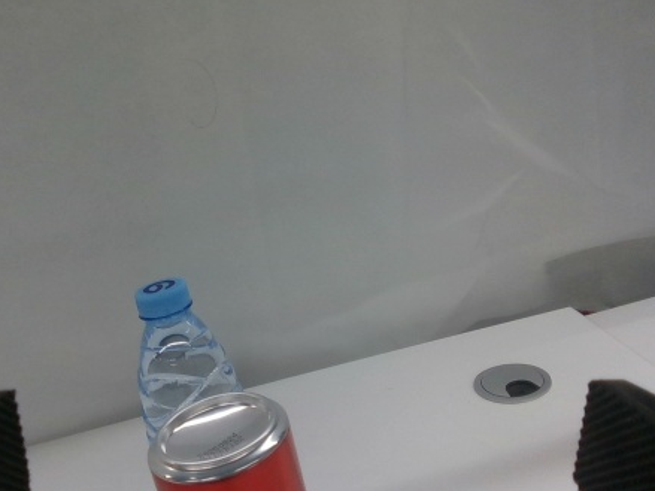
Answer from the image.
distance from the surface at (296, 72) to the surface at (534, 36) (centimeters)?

21.8 centimetres

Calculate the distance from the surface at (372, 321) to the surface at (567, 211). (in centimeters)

21.7 centimetres

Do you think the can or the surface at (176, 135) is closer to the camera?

The can

